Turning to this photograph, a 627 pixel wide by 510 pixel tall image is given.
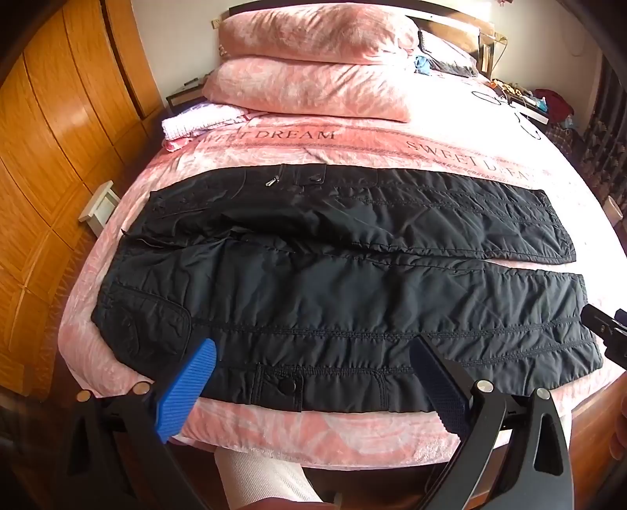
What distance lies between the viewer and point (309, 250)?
328 millimetres

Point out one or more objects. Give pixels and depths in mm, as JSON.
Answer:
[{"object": "folded pink-white cloth", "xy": [195, 121], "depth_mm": 569}, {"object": "bed", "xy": [313, 436], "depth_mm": 214}]

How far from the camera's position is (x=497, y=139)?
52.3cm

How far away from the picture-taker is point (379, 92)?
1.615ft

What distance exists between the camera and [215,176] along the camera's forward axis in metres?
0.45

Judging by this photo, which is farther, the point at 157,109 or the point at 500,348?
the point at 157,109

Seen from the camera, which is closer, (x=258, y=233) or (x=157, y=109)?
(x=258, y=233)

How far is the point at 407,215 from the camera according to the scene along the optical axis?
0.34 meters

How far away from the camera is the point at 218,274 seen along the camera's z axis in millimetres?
314

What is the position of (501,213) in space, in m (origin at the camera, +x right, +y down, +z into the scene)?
(0.356, -0.101, 0.344)

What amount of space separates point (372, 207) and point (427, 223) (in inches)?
3.45

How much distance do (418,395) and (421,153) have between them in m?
0.48

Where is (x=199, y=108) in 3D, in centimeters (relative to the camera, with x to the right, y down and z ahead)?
(-35.5, -49.7, 57.3)

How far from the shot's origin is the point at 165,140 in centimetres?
58.3

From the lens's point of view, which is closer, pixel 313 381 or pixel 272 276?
pixel 313 381

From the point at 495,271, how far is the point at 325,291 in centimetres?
25.8

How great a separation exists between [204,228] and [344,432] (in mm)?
330

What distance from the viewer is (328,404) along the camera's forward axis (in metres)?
0.23
